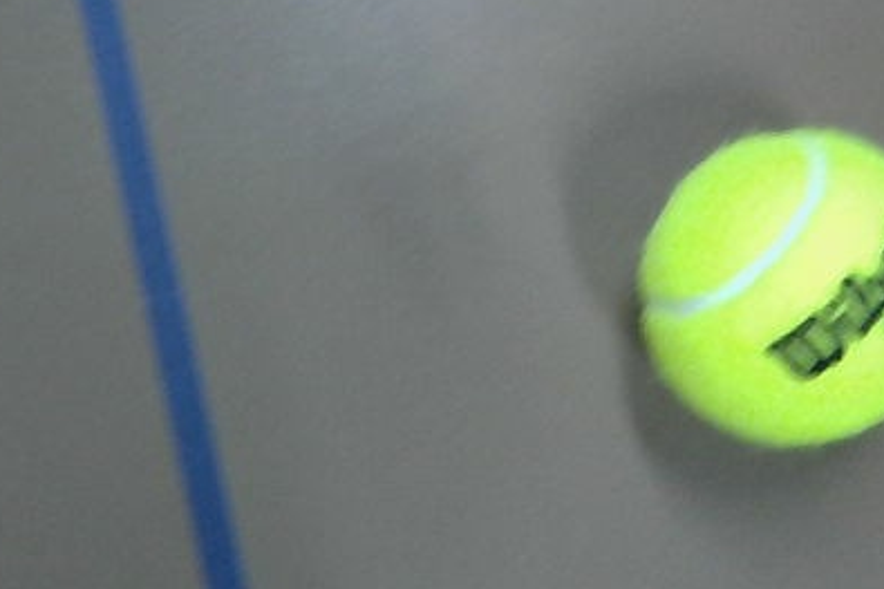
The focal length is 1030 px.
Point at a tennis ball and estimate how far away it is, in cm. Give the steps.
Position in the image: (802, 281)
Opposite edges: (727, 431), (870, 145)
Apparent size = √((870 − 727)² + (431 − 145)²) = 320 px
True size ≈ 7.2 cm
Distance = focal length × true size ÷ apparent size = 1030 × 7.2 ÷ 320 = 23.2 cm
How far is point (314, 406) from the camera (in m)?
0.271
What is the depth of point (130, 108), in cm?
28.5
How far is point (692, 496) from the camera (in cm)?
26.9
